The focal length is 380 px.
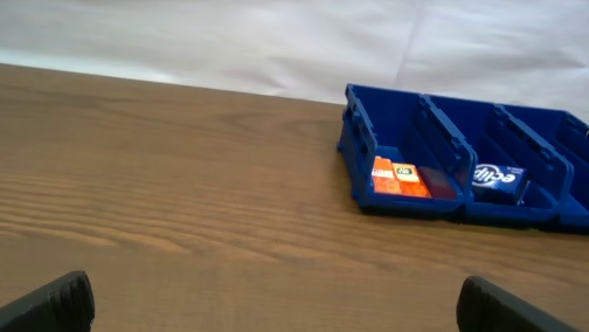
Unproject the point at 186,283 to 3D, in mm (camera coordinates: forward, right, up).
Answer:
(292, -85, -92)

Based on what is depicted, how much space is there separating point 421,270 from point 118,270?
0.26 meters

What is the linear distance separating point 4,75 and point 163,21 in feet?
0.83

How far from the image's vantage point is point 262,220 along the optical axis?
0.37 meters

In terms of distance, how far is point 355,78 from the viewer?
1.942 ft

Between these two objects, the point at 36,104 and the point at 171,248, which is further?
the point at 36,104

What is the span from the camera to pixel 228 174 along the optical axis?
418mm

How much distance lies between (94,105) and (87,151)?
116 mm

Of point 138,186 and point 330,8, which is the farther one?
point 330,8

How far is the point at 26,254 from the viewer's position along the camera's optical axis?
285 mm

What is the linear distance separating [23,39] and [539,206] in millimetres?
709

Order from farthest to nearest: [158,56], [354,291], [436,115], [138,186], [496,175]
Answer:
1. [158,56]
2. [436,115]
3. [496,175]
4. [138,186]
5. [354,291]

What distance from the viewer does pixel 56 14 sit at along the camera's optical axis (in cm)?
51.7

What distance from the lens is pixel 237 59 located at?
566 millimetres

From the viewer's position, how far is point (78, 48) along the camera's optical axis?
1.790ft

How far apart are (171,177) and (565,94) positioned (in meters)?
0.62

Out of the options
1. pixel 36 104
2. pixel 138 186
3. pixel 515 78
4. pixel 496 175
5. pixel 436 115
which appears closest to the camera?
pixel 138 186

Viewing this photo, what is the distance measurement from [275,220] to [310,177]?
89 millimetres

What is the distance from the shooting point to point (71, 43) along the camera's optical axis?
54.1cm

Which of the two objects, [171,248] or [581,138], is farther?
[581,138]

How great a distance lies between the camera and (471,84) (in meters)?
0.61

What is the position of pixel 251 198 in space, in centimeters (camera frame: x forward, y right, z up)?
(39.2, -4.5, -3.3)

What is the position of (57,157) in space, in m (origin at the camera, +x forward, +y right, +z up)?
(0.392, -0.257, 0.009)
